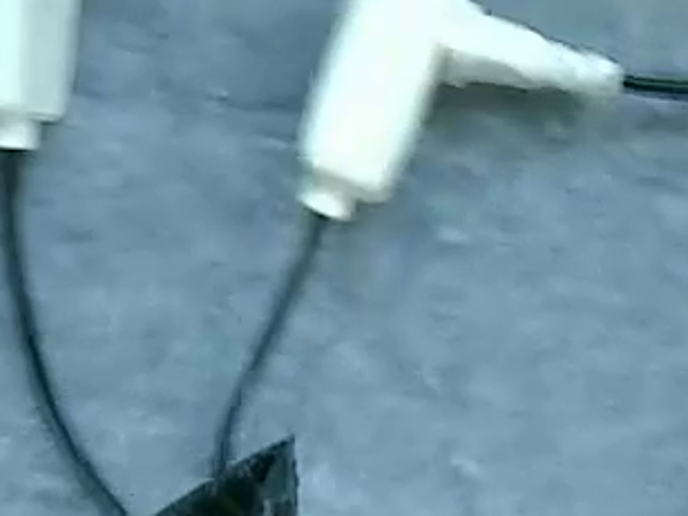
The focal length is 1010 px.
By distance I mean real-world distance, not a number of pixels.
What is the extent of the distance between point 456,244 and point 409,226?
0.012 metres

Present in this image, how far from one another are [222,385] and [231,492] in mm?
142

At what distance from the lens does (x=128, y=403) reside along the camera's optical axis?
264 millimetres

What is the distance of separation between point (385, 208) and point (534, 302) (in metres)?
0.044

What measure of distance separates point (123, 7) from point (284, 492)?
0.168m

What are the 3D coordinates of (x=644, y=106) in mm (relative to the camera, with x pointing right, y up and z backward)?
(72, 36, -245)

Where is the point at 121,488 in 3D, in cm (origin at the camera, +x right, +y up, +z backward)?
(-5.9, -6.1, -26.6)

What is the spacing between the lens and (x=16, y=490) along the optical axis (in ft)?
0.883

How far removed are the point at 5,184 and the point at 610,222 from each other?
153mm

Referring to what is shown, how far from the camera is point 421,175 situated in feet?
0.825

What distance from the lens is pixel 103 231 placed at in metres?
0.261

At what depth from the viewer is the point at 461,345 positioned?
0.253m

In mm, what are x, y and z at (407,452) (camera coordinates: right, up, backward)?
(16, -50, -257)

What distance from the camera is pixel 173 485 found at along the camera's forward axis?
0.867ft

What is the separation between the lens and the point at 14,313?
26.5 centimetres

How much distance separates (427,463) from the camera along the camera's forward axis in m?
0.256

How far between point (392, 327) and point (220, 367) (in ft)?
0.151

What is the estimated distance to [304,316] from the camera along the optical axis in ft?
0.843
